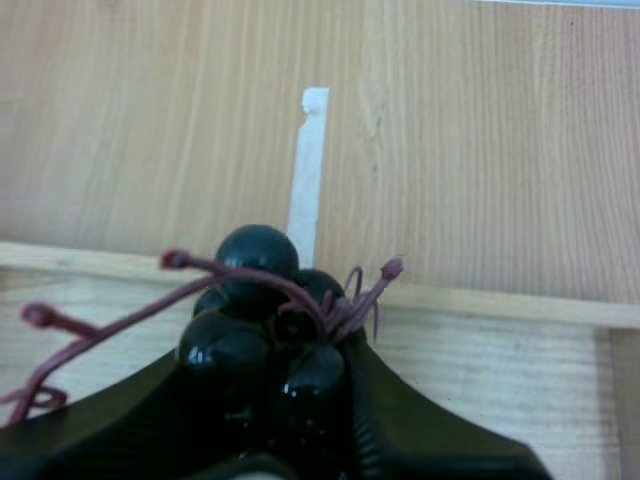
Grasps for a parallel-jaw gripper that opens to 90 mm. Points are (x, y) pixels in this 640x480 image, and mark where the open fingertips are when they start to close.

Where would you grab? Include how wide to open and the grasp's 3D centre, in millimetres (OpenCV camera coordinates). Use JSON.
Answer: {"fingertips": [[89, 335], [243, 283]], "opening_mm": 56, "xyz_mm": [-54, 23, 133]}

